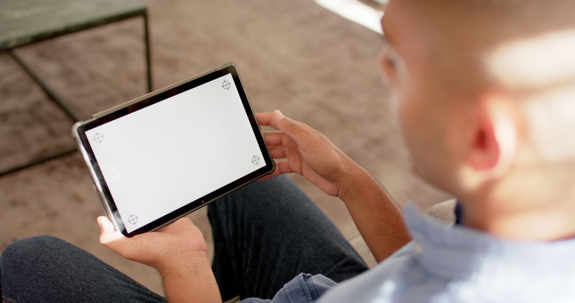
- Length of the straight line joining the tablet at pixel (173, 151) and the table leg at pixel (147, 51)? Round it.
- Roughly 0.7m in a straight line.
- I want to know how far the tablet is from the camera. Round it.
- Maybe 1.1m.
- Report the depth value at the table leg at pixel (147, 51). Round it.
- 1.7m from the camera.
